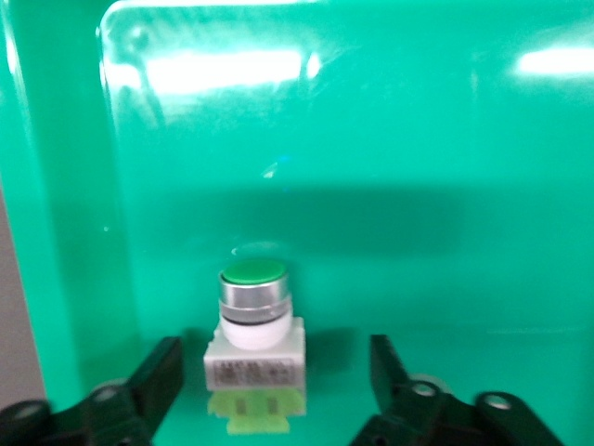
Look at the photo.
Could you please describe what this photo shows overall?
A glossy green tray fills most of the view, with bright light reflecting off its surface. Near the bottom is a push-button-like part with a green top, a silver ring, a white body and a yellow-green base. Two black gripper fingers reach in from the bottom edge, one on either side of it.
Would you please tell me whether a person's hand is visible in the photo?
No, none is visible.
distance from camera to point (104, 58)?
5.2 inches
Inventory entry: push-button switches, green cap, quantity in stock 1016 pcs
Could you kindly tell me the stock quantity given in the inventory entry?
1016 pcs
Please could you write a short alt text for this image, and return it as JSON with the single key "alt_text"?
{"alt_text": "A green-topped push-button-like part in a shiny green tray, between two black gripper fingers"}
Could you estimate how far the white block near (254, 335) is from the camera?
5.1 inches
